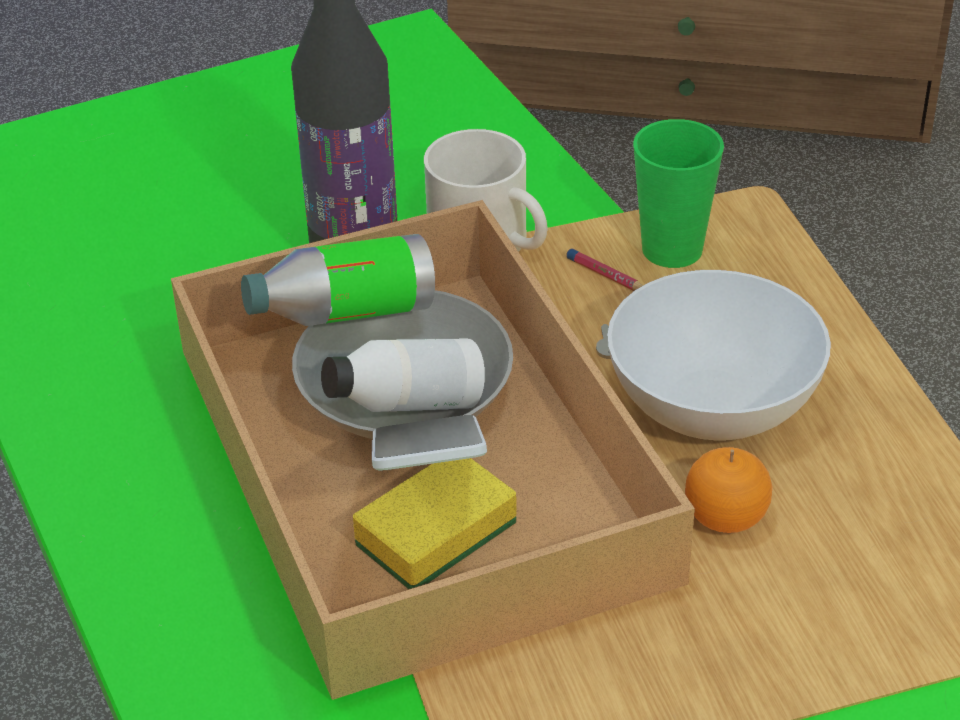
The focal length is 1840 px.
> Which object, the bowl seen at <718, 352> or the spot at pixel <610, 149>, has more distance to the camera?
The spot at pixel <610, 149>
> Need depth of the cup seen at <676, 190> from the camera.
1.48 m
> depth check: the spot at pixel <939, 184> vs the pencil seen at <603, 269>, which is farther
The spot at pixel <939, 184>
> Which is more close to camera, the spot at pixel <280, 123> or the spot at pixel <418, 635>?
The spot at pixel <418, 635>
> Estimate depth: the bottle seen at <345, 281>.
1.38 m
